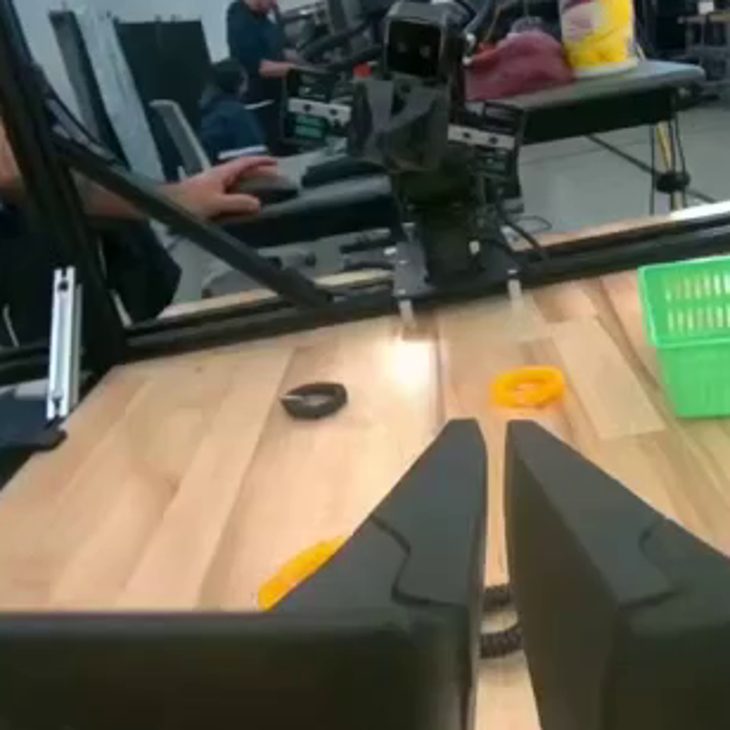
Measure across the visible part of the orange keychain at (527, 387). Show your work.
Real size ≈ 5.2 cm
Opposite edges: (491, 387), (562, 387)
Size in pixels = 562 − 491 = 71 px
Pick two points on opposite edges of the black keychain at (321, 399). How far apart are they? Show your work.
Real size ≈ 5.1 cm
Opposite edges: (282, 406), (347, 395)
Size in pixels = √((347 − 282)² + (406 − 395)²) = 66 px
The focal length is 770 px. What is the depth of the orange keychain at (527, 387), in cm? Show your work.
Distance = focal length × real size / size in pixels = 770 × 5.2 / 71 = 56.4 cm
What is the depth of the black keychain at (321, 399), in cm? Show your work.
Distance = focal length × real size / size in pixels = 770 × 5.1 / 66 = 59.5 cm
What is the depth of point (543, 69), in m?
1.114
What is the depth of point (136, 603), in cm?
40.6
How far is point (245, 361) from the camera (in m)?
0.724
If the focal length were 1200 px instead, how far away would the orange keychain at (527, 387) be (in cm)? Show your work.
Distance = focal length × real size / size in pixels = 1200 × 5.2 / 71 = 87.9 cm
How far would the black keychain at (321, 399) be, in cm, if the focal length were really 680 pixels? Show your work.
Distance = focal length × real size / size in pixels = 680 × 5.1 / 66 = 52.5 cm
